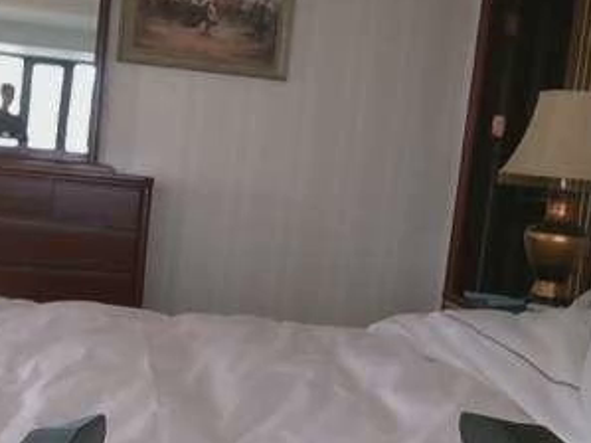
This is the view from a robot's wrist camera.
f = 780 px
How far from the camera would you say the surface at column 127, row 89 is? 11.6 feet
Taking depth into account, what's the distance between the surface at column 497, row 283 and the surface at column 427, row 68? 3.6 feet
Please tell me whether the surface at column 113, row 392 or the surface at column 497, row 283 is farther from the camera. the surface at column 497, row 283
